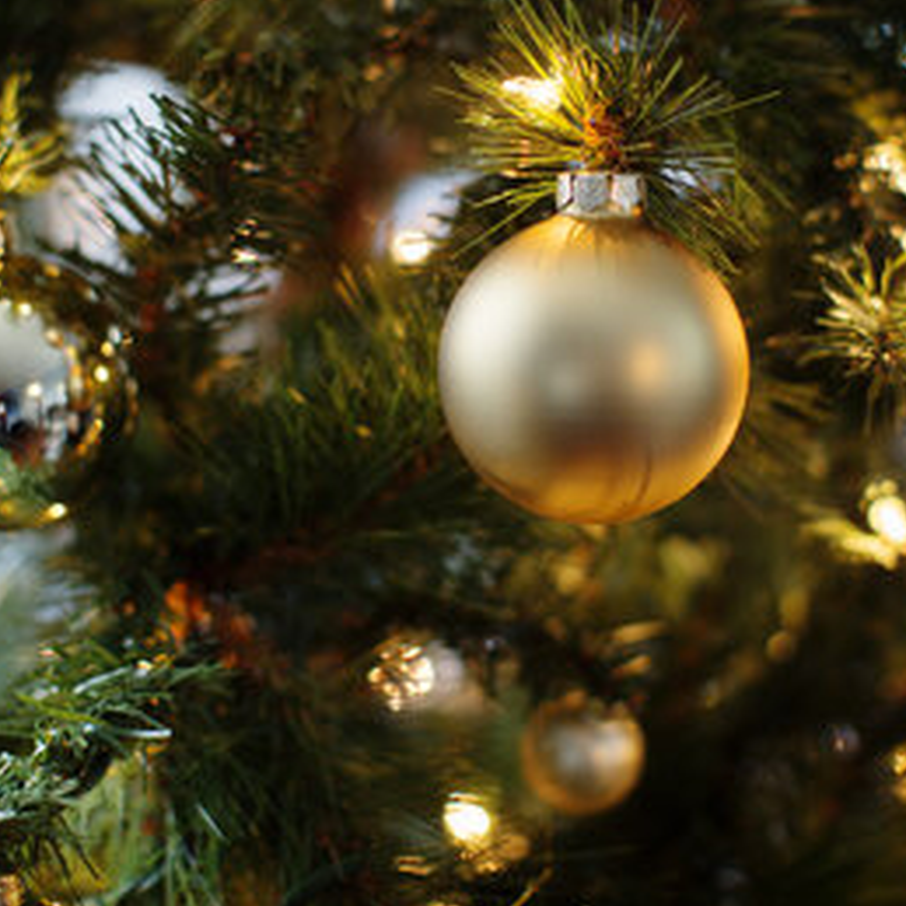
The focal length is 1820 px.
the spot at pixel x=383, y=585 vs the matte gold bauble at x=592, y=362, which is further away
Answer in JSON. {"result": "spot at pixel x=383, y=585"}
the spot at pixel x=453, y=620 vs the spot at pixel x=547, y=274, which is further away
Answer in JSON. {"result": "spot at pixel x=453, y=620"}
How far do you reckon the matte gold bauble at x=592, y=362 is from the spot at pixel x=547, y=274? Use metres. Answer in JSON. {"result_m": 0.020}
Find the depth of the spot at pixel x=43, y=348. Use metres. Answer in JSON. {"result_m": 0.407}
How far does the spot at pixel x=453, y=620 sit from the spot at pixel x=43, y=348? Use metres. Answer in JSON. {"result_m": 0.142}
